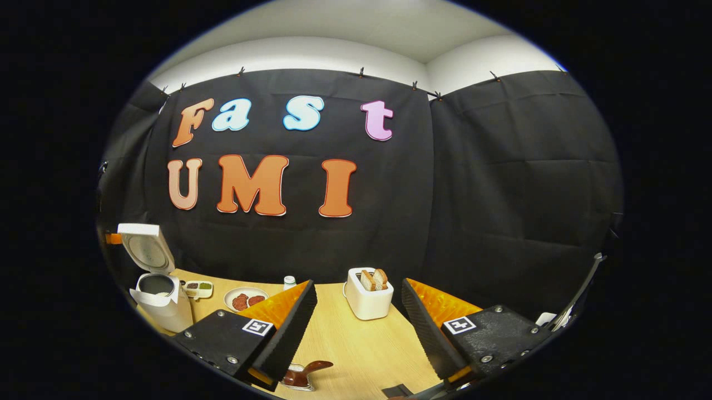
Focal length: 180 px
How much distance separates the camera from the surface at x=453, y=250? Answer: 30.0 inches
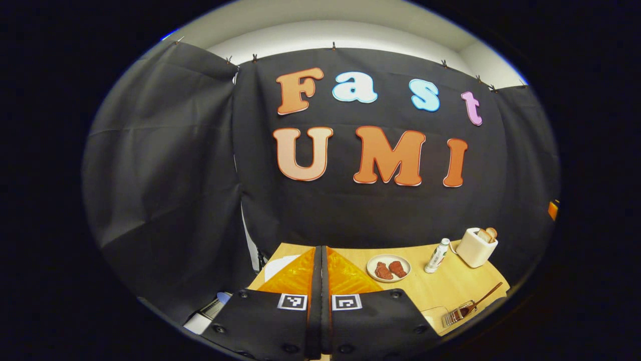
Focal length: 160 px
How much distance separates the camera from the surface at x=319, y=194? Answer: 33.2 inches
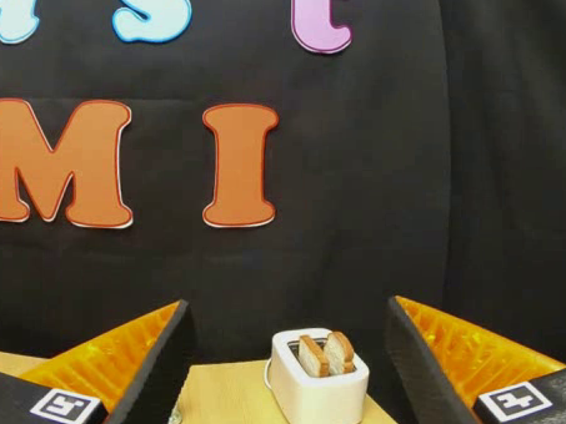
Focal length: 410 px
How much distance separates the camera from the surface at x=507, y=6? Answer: 28.7 inches
